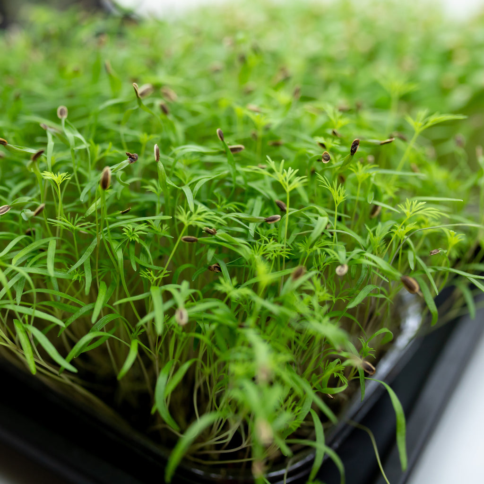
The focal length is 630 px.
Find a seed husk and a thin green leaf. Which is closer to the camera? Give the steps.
Seed husk: pixel (264, 431), depth ≈ 10.2 cm
Thin green leaf: pixel (399, 424), depth ≈ 13.2 cm
Compare the depths: 10.2 < 13.2
Closer: seed husk
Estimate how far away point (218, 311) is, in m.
0.130
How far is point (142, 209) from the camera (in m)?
0.174
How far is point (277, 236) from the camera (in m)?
0.152
